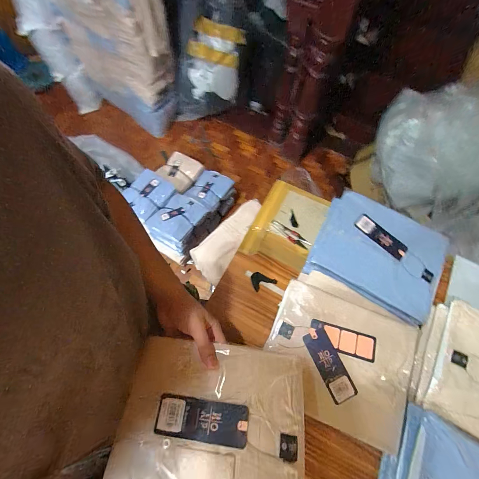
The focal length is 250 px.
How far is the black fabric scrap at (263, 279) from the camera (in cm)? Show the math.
Opposite edges: (253, 289), (276, 280)
Actual span ≈ 5.4 cm
Span in pixels = √((276 - 253)² + (289 - 280)²) = 25 px
Depth = focal length · actual span / span in pixels = 250 · 5.4 / 25 = 54.0 cm
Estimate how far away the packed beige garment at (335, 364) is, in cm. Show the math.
Opposite edges: (267, 339), (407, 392)
Actual span ≈ 27.4 cm
Span in pixels = √((407 - 267)² + (392 - 339)²) = 150 px
Depth = focal length · actual span / span in pixels = 250 · 27.4 / 150 = 45.7 cm
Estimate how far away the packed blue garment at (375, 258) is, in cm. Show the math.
Opposite edges: (321, 228), (438, 284)
Actual span ≈ 28.3 cm
Span in pixels = √((438 - 321)² + (284 - 228)²) = 130 px
Depth = focal length · actual span / span in pixels = 250 · 28.3 / 130 = 54.4 cm
